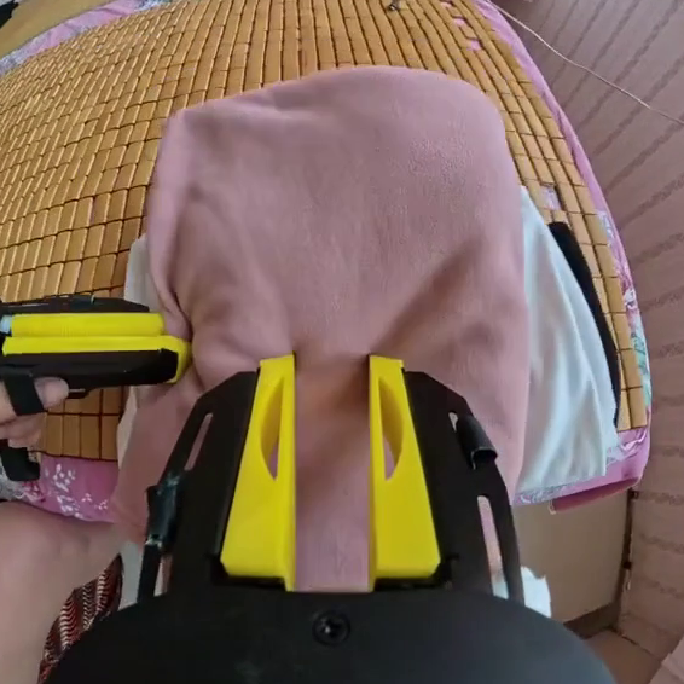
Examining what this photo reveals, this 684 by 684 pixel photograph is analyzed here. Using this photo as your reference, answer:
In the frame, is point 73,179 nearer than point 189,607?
No

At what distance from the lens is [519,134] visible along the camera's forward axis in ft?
1.349

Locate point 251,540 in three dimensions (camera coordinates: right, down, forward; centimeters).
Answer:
(-1.8, 4.0, 6.0)

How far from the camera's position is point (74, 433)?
29.8 centimetres

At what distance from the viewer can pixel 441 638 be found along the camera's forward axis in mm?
39

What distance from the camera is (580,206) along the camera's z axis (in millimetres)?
377

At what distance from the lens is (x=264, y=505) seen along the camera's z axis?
6.7 centimetres

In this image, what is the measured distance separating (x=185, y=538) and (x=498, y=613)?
2.44 inches

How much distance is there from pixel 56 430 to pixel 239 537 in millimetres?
391

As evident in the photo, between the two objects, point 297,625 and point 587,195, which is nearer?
point 297,625

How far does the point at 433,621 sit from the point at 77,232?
0.506m

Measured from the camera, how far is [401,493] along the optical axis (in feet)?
0.233

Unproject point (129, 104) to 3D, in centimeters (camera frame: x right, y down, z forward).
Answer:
(-33.7, -38.9, 40.6)

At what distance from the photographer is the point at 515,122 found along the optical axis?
41.6 cm

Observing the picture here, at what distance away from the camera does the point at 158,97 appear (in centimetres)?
41.0

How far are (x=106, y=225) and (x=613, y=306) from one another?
0.623 metres

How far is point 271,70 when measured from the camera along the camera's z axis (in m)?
0.425

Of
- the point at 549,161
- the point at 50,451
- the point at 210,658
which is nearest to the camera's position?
the point at 210,658

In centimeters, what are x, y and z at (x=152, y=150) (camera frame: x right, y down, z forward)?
(-24.0, -24.9, 35.7)

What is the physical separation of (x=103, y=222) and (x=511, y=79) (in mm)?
672

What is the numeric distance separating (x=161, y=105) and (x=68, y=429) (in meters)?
0.475

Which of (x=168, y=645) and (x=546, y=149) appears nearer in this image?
(x=168, y=645)

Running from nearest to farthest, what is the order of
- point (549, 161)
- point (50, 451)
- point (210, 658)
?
point (210, 658) → point (50, 451) → point (549, 161)
